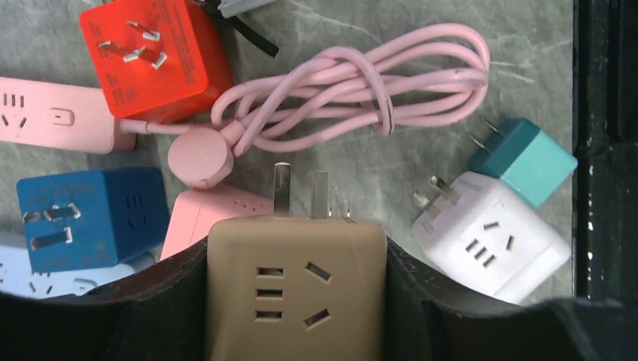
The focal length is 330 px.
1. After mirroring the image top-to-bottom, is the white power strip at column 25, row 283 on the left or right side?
left
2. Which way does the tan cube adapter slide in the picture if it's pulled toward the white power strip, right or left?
left
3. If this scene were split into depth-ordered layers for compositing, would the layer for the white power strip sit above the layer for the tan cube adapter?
no
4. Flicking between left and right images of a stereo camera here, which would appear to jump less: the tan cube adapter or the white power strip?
the white power strip
